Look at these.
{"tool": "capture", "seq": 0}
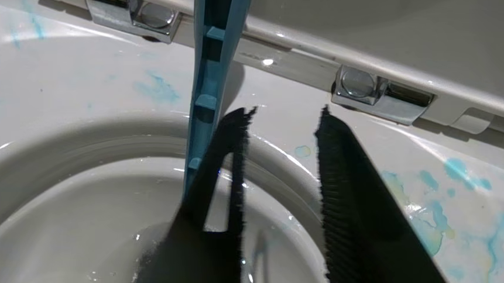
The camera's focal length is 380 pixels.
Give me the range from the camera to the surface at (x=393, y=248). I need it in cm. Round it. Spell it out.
eight centimetres
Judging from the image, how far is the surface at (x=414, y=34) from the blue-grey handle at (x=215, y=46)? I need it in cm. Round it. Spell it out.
eleven centimetres
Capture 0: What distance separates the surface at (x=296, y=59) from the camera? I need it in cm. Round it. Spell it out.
twenty-four centimetres
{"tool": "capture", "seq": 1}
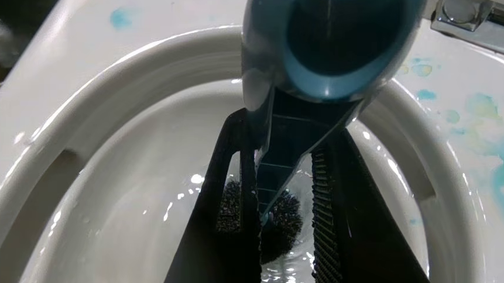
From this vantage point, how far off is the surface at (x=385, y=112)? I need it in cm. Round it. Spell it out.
twenty-eight centimetres
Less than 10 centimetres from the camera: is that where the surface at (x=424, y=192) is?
no
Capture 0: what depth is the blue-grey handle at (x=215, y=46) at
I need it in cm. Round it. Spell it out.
nineteen centimetres
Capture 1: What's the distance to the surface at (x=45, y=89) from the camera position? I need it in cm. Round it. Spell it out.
twenty-five centimetres
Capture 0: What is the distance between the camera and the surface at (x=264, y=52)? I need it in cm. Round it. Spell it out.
twenty-four centimetres
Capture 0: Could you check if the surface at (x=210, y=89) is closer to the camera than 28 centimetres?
yes
